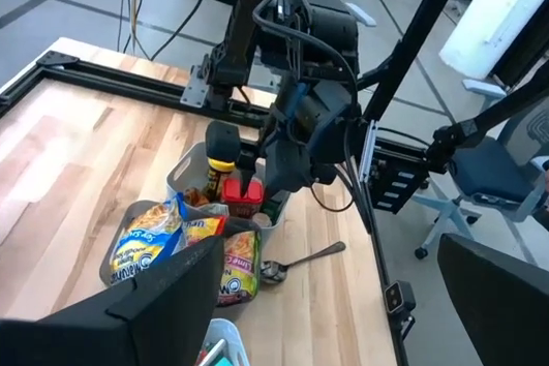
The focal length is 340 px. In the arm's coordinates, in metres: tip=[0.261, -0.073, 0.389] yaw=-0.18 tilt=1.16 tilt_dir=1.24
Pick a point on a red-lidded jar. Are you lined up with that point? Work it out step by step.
Red-lidded jar: pixel (242, 194)
Spot straight below the gripper: below the picture
Gap right in the picture: about -0.008 m
Gap up in the picture: about 0.296 m
Picture right, in the arm's axes = (cos(yaw), sin(yaw)) = (cos(-0.18), sin(-0.18)) = (0.984, -0.179)
Picture up, in the arm's axes = (-sin(yaw), cos(yaw)) = (0.179, 0.984)
Move = gap right * picture right + gap up * picture up = -0.008 * (0.984, -0.179) + 0.296 * (0.179, 0.984) = (0.045, 0.293) m
Goal = tip + move = (0.261, -0.073) + (0.045, 0.293) = (0.306, 0.220) m
Distance to move = sqrt(0.045^2 + 0.293^2) = 0.296 m
Lined up (within 0.02 m)? 0.296 >= 0.02, so no
